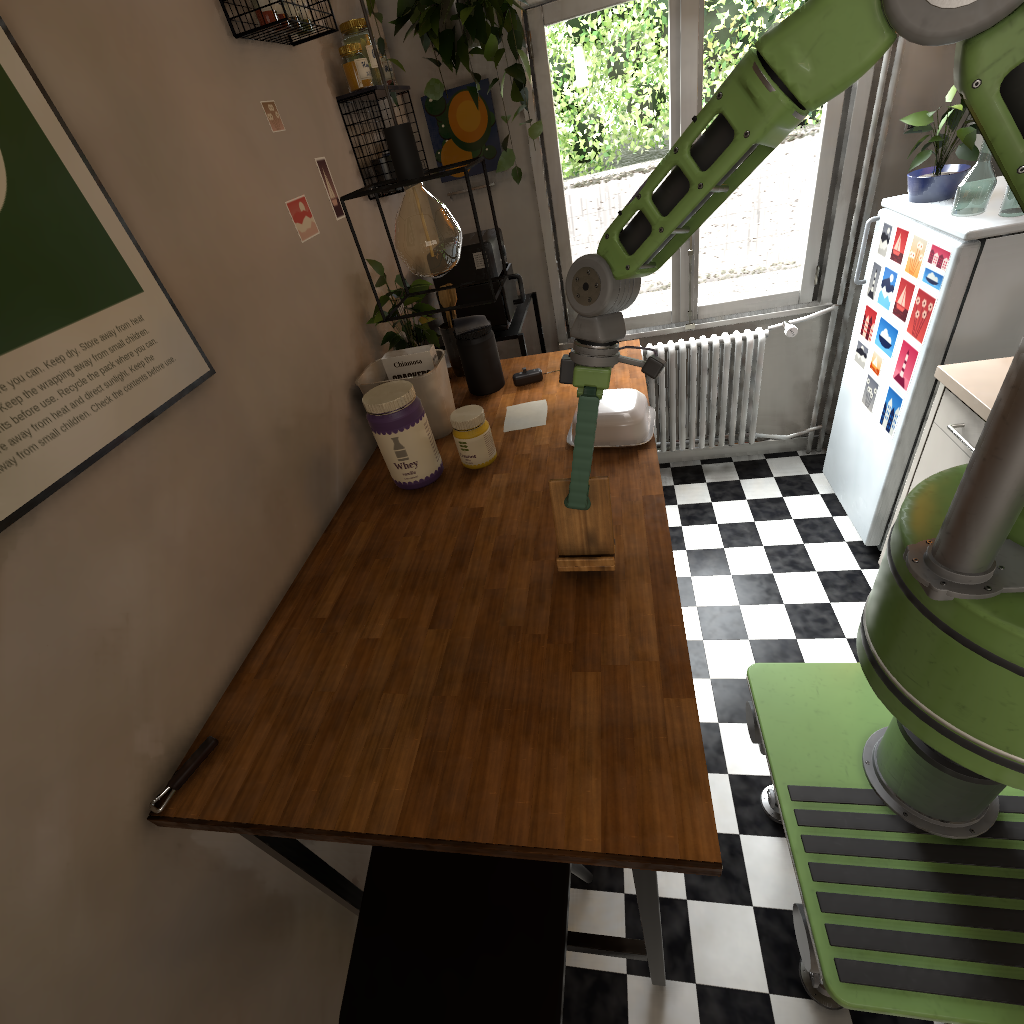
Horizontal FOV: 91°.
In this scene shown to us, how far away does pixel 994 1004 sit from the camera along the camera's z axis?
0.704 meters

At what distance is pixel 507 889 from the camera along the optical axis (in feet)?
3.199

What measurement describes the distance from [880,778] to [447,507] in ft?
3.265

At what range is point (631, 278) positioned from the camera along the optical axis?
0.641m

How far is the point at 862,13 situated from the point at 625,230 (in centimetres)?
25.5

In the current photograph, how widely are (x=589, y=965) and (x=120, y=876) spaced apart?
1.073 meters

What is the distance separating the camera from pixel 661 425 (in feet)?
7.853

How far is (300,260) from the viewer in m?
1.181

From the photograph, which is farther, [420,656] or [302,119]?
[302,119]

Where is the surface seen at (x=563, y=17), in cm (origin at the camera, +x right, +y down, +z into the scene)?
(17.0, -163.4, 165.5)

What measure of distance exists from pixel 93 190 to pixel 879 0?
0.924 metres

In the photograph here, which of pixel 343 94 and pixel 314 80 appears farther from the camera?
pixel 343 94

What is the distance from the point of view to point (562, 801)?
2.045 ft

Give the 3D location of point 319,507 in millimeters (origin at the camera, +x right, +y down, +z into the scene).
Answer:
(-454, -11, 1182)

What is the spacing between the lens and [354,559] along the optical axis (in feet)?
3.543

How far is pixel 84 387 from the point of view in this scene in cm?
66.8

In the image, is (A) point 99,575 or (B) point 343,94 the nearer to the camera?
(A) point 99,575

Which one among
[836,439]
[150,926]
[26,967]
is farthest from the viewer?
[836,439]

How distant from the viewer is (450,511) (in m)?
1.143

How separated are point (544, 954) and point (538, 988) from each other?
0.150 ft

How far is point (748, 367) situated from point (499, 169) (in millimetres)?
1278

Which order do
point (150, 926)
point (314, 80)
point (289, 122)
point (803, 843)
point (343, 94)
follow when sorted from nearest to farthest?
point (150, 926)
point (803, 843)
point (289, 122)
point (314, 80)
point (343, 94)

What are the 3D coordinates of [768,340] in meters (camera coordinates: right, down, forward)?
(1.141, -0.763, 2.229)
